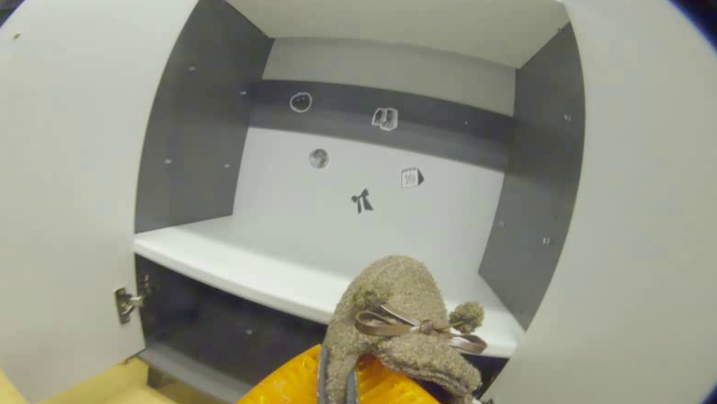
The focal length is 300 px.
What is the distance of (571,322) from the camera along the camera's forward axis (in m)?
0.151

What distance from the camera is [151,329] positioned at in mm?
320

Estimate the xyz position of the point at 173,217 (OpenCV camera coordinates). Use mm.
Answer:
(-276, 21, 376)

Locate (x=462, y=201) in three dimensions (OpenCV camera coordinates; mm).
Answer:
(178, -5, 478)

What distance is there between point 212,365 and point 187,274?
0.185 m

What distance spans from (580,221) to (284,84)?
0.528 meters

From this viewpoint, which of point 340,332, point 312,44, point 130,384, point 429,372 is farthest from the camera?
point 312,44

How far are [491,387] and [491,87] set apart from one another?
50.7 cm

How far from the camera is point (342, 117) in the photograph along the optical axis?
50.1 cm

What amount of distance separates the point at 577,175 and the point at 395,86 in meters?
0.354

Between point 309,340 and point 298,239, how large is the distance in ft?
0.698

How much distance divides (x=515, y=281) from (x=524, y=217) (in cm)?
9.4

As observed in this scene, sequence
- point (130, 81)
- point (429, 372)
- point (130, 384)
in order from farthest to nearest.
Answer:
point (130, 384) → point (130, 81) → point (429, 372)

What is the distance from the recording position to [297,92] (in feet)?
1.671

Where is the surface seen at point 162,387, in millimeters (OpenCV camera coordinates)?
(-342, 364, 328)

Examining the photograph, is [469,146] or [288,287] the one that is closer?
[288,287]

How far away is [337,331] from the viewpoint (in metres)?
0.128

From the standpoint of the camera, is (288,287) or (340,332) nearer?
(340,332)

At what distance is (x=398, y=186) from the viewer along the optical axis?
0.497 m

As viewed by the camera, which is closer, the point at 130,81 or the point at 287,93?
the point at 130,81

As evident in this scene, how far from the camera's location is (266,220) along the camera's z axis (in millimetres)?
545

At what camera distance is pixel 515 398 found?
0.166 m

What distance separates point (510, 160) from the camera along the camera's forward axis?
0.436 meters
